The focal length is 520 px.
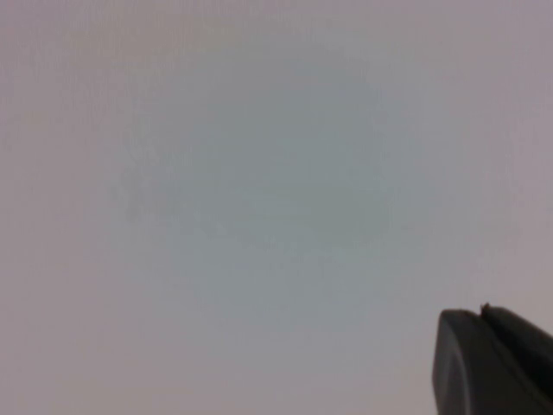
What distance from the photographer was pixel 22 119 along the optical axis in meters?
0.345

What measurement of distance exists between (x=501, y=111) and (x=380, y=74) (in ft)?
0.261

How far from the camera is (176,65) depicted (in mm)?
334

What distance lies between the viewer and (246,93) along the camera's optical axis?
33.5cm

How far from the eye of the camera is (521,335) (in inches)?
3.79

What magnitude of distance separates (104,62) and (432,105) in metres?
0.210

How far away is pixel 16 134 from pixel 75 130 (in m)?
0.040

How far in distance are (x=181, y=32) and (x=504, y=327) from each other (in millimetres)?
286

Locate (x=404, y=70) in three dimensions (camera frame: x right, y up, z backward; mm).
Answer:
(82, 91, -329)

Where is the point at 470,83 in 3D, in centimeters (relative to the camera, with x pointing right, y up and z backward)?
(12.3, 8.2, -32.9)

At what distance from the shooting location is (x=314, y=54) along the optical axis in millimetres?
329

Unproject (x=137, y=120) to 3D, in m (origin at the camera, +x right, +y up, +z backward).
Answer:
(-0.088, 0.061, -0.341)

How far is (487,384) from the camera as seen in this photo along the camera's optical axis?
0.261ft

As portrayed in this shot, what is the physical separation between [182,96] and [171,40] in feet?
0.114

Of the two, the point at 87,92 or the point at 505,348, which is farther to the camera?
the point at 87,92

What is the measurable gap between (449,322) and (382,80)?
252 millimetres

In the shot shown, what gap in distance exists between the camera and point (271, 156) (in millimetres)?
341

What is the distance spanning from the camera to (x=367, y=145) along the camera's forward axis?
0.337 meters

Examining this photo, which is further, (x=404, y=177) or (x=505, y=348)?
(x=404, y=177)

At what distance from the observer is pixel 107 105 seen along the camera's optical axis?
340mm

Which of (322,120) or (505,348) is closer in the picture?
(505,348)
